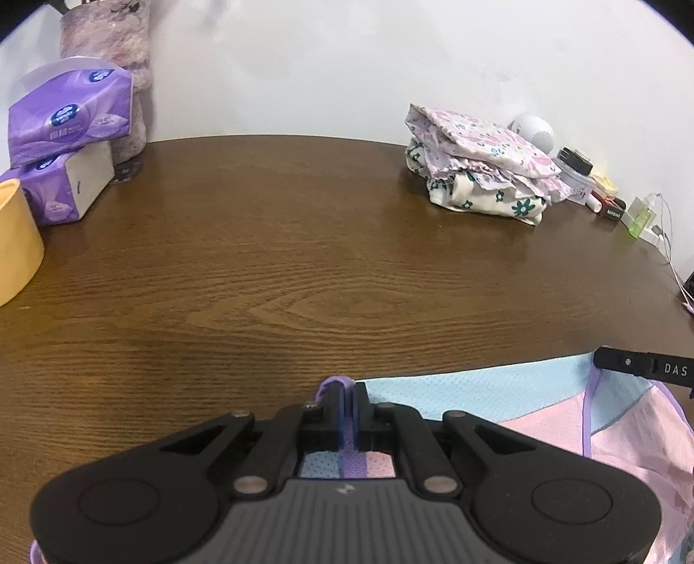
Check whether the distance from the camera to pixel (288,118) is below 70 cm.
yes
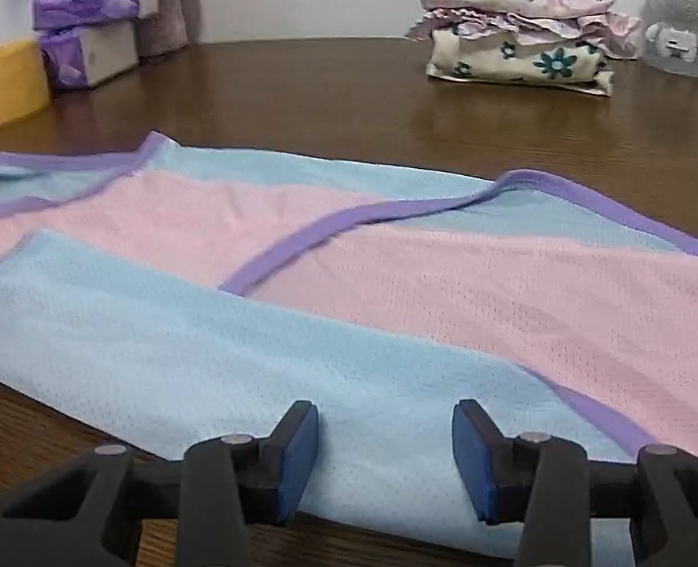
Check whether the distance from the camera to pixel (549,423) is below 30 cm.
yes
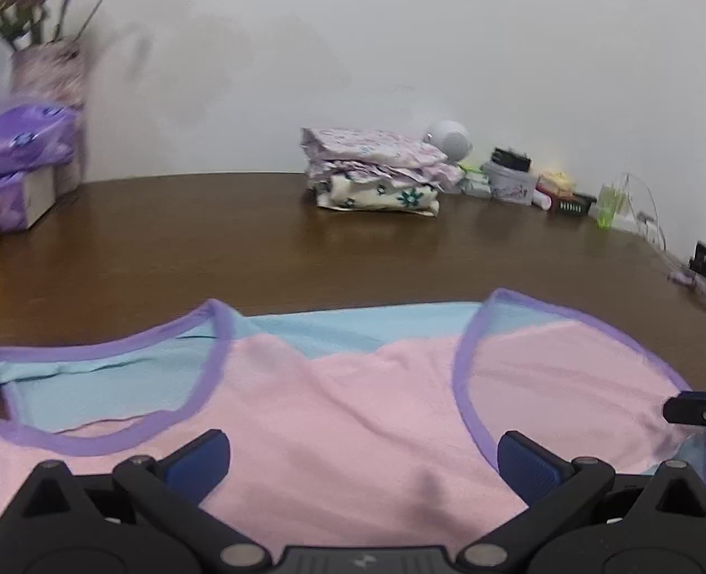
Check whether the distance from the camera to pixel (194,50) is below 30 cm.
no
